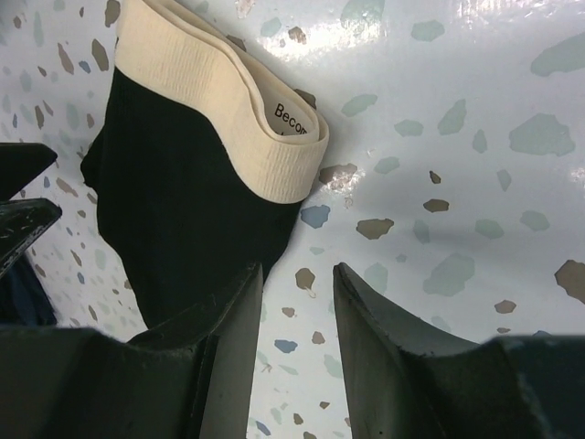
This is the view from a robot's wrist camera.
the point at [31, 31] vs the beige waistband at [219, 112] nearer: the beige waistband at [219, 112]
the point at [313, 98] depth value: 165 millimetres
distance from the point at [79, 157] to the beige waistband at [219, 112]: 176 millimetres
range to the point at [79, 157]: 285 millimetres
